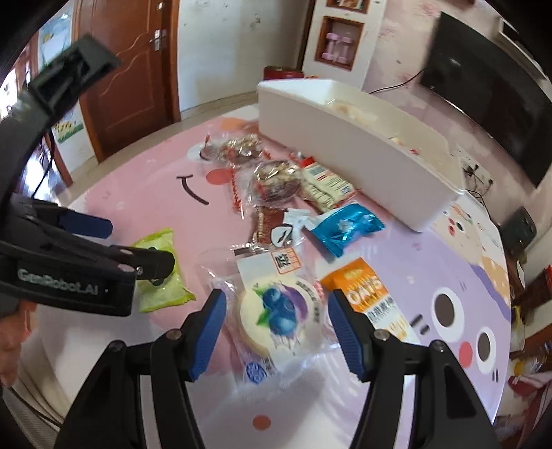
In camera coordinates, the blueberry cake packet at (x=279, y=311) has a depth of 122 millimetres.
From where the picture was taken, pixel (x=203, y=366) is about 68 millimetres away.
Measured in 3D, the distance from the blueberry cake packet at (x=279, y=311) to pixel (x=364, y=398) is 103 millimetres.
